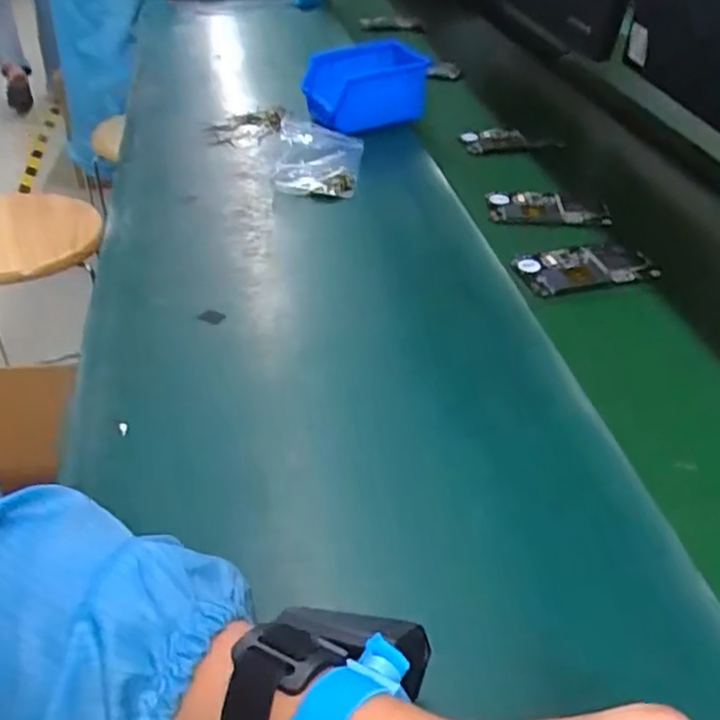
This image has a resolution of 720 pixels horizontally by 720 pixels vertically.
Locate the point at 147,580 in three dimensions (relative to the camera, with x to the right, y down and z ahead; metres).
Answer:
(-0.088, 0.091, 0.288)

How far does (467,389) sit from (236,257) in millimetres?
275

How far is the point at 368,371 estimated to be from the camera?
1.664 ft

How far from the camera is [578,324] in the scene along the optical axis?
57.3cm

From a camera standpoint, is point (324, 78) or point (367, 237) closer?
point (367, 237)

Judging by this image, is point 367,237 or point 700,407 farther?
point 367,237

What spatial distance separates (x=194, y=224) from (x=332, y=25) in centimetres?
73.5

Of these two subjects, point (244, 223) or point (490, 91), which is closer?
point (244, 223)

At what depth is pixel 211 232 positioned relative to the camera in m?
0.673

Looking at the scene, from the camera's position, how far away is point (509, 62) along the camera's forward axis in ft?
3.306

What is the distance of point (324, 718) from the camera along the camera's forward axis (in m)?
0.251

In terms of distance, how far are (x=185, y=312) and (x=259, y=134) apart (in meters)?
0.352

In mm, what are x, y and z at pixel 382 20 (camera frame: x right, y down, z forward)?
(40, -589, 1208)

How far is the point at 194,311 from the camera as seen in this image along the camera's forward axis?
57.8 centimetres

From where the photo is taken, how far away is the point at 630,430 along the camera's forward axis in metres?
0.513

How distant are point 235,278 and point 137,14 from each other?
3.500 ft

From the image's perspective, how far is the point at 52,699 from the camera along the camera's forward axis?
0.280 meters

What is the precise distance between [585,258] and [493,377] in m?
0.226

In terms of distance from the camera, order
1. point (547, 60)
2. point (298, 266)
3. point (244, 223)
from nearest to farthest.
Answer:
point (298, 266) → point (244, 223) → point (547, 60)

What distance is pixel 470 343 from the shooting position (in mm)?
503

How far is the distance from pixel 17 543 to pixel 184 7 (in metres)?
1.246

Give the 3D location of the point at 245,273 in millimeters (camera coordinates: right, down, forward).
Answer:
(-103, -78, 629)

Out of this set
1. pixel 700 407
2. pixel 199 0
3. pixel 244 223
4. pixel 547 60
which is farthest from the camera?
pixel 199 0
